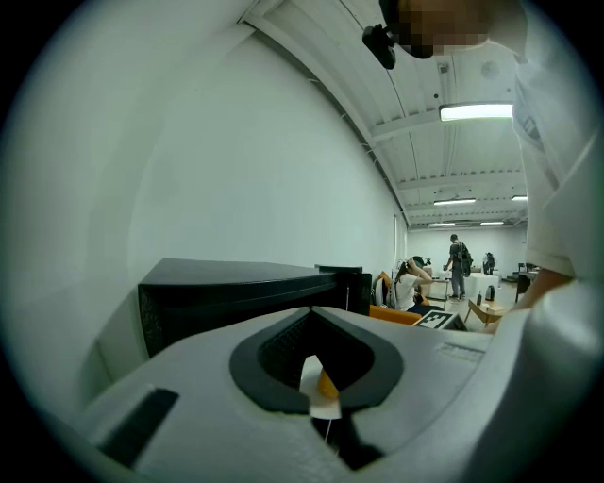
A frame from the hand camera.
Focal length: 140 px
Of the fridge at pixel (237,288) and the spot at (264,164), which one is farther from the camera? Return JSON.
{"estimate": "spot at (264,164)"}
